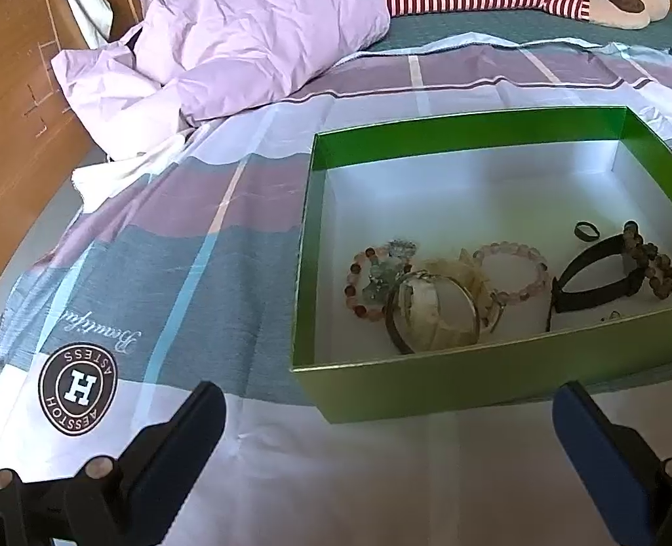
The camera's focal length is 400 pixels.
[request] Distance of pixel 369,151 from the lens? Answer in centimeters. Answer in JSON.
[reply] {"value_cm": 31.6}
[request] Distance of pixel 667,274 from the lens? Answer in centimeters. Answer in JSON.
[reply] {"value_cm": 22.3}
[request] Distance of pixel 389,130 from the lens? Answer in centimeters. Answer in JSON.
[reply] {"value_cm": 30.1}
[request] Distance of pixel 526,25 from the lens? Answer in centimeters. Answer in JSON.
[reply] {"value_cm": 65.4}
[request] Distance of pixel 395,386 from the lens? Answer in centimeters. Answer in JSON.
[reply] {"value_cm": 18.5}
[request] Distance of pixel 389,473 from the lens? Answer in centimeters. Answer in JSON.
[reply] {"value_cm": 19.9}
